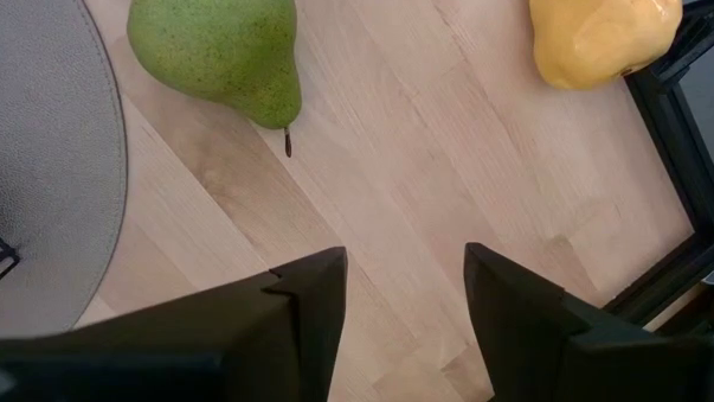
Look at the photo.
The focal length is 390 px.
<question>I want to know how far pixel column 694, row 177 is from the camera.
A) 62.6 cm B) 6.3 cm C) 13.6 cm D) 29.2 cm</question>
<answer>D</answer>
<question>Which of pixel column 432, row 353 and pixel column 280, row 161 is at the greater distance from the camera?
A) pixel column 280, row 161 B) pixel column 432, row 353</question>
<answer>B</answer>
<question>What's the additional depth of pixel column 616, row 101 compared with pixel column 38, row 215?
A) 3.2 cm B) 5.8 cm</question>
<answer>B</answer>
